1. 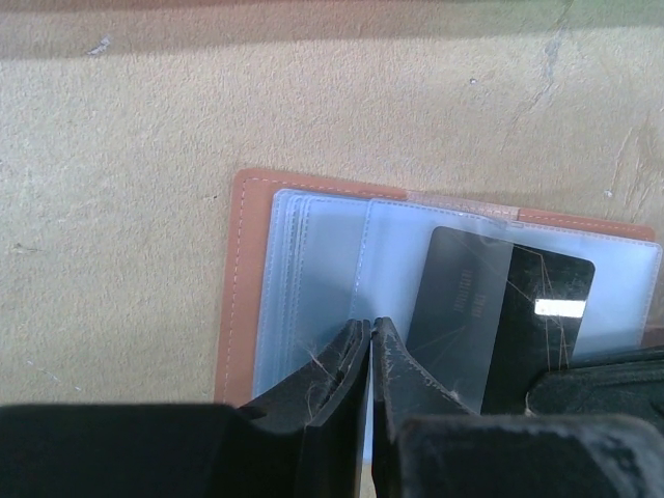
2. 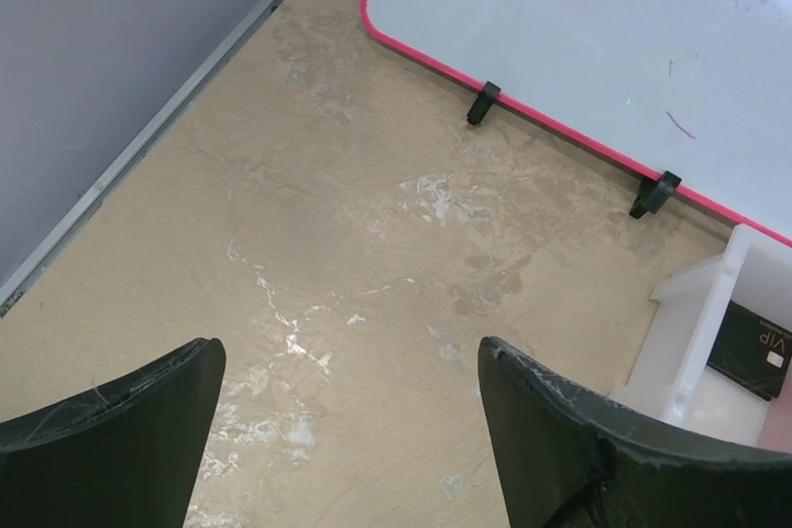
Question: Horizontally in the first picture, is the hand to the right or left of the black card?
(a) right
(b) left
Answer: b

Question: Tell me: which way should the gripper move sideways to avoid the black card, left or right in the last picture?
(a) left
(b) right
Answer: a

